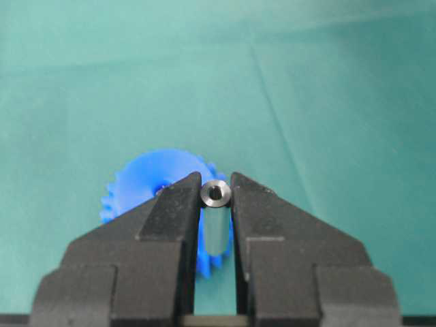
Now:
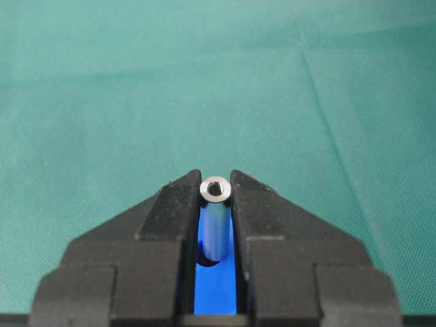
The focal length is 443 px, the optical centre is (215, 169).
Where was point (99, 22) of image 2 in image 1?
[80, 25]
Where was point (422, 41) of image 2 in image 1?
[352, 38]
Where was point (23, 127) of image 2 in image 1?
[15, 110]
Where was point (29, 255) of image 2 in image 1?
[21, 209]
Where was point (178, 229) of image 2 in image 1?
on the gripper
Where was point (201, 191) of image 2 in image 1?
moved
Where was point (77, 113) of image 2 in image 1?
[61, 98]
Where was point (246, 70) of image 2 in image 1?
[205, 62]
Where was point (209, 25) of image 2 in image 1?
[175, 27]
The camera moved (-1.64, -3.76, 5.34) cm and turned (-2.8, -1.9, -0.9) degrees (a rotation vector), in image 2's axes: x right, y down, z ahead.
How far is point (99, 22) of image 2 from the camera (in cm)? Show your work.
Match in image 1: (80, 25)
Lens distortion: small
Without the rotation = (80, 25) rotated by (2.8, 1.9, 0.9) degrees = (96, 0)
Parallax in y = 0 - 22 = -22 px
Pixels from centre = 0 - 169 = -169 px
Depth = (focal length * move down - pixels from centre * move ahead) / parallax = (443 * (-3.76) - (-169) * 5.34) / (-22) = (-1665.68 - (-902.46)) / (-22) = -763.22 / (-22) = 34.7 cm
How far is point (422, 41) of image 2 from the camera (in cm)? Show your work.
Match in image 1: (352, 38)
Lens distortion: small
Without the rotation = (352, 38) rotated by (2.8, 1.9, 0.9) degrees = (373, 15)
Parallax in x = 373 - 422 = -49 px
Pixels from centre = 373 - 215 = 158 px
Depth = (focal length * move right - pixels from centre * move ahead) / parallax = (443 * (-1.64) - 158 * 5.34) / (-49) = (-726.52 - 843.72) / (-49) = -1570.24 / (-49) = 32.0 cm
